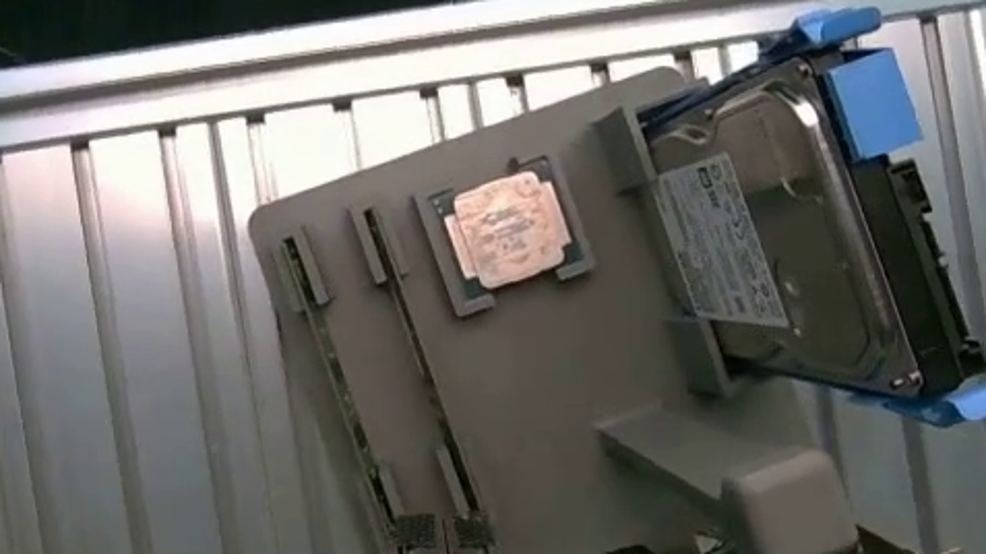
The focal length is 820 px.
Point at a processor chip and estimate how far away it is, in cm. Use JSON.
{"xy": [507, 232], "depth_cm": 35.0}
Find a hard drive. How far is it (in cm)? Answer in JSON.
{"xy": [792, 224], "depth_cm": 24.6}
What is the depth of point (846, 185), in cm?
22.0
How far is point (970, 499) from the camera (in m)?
0.376
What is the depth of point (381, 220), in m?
0.334
